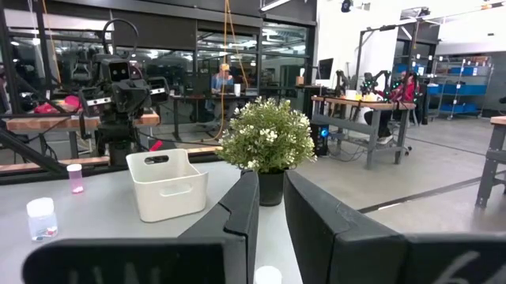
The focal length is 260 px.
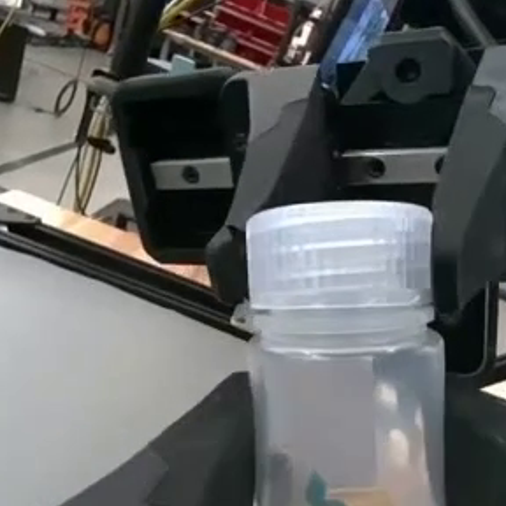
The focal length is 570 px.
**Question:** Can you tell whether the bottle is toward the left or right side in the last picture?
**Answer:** Right.

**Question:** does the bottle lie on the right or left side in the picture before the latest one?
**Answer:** Left.

